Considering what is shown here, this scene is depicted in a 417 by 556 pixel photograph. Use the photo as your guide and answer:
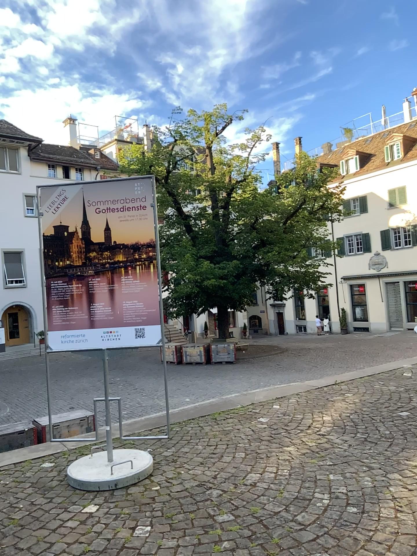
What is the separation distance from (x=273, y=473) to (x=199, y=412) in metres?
1.59

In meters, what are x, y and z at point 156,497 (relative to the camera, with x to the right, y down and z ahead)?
(-0.34, 1.48, 3.05)

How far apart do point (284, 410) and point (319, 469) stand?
1.51 metres

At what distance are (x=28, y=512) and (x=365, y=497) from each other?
83.2 inches

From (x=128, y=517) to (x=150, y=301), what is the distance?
147 centimetres

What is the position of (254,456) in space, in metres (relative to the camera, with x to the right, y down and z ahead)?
(0.37, 1.46, 3.68)

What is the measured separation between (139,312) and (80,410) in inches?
75.9

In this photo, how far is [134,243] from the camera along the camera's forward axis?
3.60m

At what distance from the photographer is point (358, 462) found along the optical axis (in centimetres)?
342

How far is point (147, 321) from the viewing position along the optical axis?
3.57 metres

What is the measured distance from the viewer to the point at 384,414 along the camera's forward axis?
454cm

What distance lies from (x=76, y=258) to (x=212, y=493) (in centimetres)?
197

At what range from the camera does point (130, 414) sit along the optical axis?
185 inches

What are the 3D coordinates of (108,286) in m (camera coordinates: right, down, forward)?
(-0.77, 0.11, 3.61)

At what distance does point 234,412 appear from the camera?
485 centimetres

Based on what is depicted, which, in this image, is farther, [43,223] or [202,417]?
[202,417]

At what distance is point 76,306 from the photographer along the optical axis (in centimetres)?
362

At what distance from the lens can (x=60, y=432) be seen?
4.40 m

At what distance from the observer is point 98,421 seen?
15.0ft
